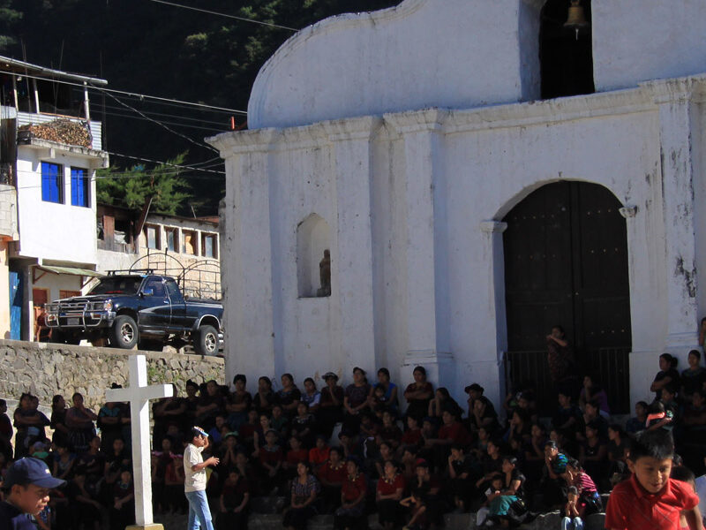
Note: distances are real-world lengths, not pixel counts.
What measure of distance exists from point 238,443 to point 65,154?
2240cm

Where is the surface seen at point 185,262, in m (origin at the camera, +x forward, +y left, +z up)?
(45.25, 4.35, 0.06)

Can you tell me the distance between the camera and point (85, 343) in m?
32.2

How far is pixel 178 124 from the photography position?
160 feet

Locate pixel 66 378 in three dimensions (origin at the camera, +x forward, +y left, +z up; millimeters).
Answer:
(29141, 4796, -1899)

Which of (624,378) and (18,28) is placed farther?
(18,28)

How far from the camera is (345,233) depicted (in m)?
20.3

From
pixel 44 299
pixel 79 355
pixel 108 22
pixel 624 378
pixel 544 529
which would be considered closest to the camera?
pixel 544 529

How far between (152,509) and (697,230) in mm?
6391

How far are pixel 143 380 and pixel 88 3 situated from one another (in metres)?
37.9

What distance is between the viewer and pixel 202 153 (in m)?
50.5

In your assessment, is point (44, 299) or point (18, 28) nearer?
point (44, 299)

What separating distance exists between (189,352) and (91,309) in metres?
2.81

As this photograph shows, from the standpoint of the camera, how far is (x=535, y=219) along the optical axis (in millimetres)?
19594

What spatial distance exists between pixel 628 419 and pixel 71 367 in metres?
14.1

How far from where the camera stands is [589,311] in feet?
63.2

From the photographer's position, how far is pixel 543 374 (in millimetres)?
19359

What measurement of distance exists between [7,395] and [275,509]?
1113 cm

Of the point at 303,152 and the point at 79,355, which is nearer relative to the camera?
the point at 303,152

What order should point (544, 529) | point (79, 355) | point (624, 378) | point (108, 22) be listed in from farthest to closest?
1. point (108, 22)
2. point (79, 355)
3. point (624, 378)
4. point (544, 529)

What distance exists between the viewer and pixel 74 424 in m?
19.8

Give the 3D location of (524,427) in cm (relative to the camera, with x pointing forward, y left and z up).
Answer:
(1712, -169, -160)

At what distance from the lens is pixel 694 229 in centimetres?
1803
